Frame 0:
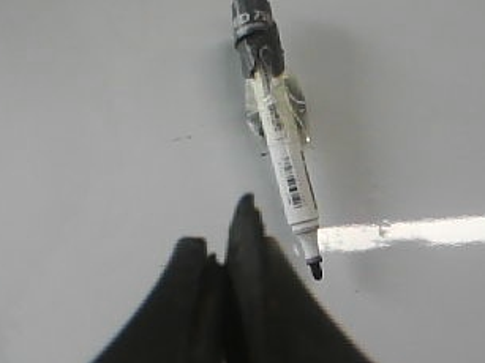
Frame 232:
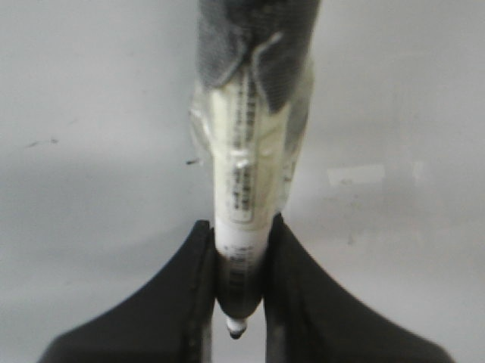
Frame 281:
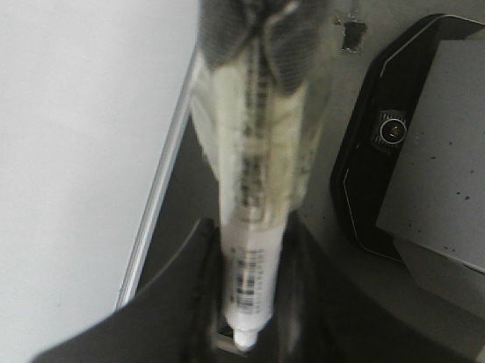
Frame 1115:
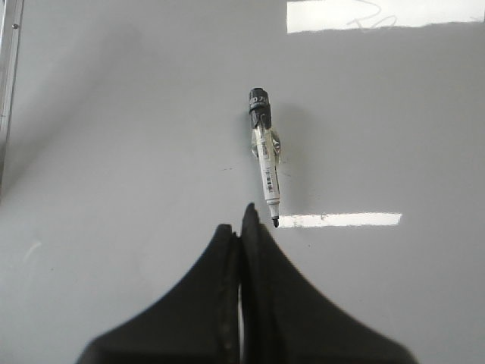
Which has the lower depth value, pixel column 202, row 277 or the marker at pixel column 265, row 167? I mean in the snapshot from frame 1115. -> pixel column 202, row 277
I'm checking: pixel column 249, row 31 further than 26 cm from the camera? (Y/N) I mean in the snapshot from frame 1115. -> Y
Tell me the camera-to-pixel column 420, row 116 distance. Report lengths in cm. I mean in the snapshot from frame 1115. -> approx. 38.0 cm
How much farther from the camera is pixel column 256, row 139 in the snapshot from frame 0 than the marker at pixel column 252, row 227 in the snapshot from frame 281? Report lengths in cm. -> 28.1 cm
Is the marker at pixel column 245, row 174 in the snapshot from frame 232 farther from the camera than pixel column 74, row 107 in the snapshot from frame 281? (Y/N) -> N
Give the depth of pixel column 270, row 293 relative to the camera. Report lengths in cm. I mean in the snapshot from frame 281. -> approx. 11.0 cm
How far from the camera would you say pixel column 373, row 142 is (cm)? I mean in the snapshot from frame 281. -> approx. 86.2 cm
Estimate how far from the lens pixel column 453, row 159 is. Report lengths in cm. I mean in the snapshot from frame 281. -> approx. 64.5 cm
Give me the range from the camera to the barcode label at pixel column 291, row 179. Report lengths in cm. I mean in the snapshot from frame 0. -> approx. 34.9 cm
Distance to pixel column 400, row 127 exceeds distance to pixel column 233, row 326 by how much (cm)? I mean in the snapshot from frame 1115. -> approx. 30.5 cm
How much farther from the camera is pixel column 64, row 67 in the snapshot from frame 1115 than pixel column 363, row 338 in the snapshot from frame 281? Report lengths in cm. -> 34.2 cm
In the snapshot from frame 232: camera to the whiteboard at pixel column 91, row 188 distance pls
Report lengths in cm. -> approx. 11.4 cm
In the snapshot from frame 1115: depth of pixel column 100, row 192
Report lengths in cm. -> approx. 37.3 cm
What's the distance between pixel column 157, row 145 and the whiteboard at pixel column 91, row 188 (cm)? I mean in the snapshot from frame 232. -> approx. 2.6 cm
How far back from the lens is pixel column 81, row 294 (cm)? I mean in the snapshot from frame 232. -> approx. 14.2 cm
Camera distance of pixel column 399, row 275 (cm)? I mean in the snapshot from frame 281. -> approx. 100.6 cm
